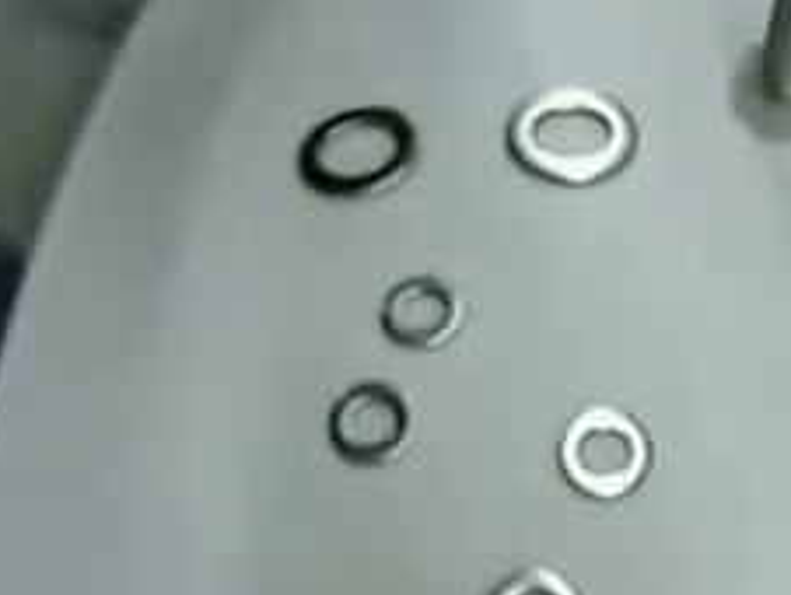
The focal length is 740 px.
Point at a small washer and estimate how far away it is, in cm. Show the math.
Position in the image: (565, 103)
Edges: (509, 136), (635, 136)
Size in pixels = 635 - 509 = 126 px
True size ≈ 3.4 cm
Distance = focal length * true size / size in pixels = 740 * 3.4 / 126 = 20.0 cm
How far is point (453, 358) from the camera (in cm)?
16.5
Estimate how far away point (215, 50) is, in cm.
23.3
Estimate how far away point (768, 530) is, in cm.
14.1
